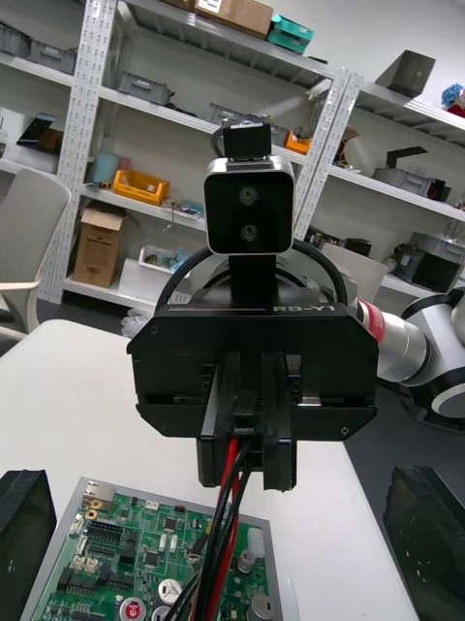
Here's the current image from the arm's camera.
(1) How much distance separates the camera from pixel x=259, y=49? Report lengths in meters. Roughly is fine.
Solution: 2.2 meters
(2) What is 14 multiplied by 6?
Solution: 84
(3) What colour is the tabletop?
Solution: White
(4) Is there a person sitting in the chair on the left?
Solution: No, the chair on the left is empty.
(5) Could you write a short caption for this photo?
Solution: A black robot gripper with a camera mounted on it reaches over a white table with a circuit board, in front of storage shelves.
